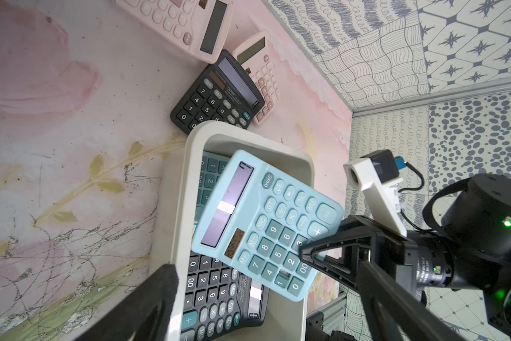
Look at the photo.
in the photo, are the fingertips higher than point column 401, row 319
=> Yes
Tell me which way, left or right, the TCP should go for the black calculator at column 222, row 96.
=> Left
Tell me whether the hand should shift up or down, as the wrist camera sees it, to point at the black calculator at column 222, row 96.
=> Up
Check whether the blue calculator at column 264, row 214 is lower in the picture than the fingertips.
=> No
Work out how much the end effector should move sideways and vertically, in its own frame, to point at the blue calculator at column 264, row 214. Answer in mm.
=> Left 4 mm and down 58 mm
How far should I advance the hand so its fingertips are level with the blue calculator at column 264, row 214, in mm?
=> 110 mm
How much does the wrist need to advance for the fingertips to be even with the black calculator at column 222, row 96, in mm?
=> 291 mm
